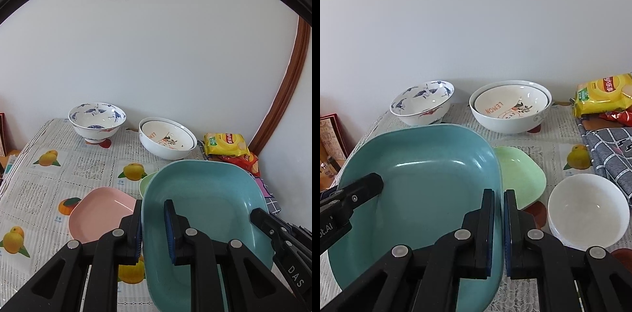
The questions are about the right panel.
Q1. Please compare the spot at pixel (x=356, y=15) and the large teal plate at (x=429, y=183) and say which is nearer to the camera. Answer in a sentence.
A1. The nearer one is the large teal plate at (x=429, y=183).

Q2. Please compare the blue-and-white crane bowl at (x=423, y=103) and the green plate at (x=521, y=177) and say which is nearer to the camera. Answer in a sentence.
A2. The nearer one is the green plate.

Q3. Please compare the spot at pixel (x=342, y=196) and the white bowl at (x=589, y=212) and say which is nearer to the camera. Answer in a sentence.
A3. The nearer one is the spot at pixel (x=342, y=196).

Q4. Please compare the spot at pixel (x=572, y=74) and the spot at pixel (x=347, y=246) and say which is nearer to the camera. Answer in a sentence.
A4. The nearer one is the spot at pixel (x=347, y=246).

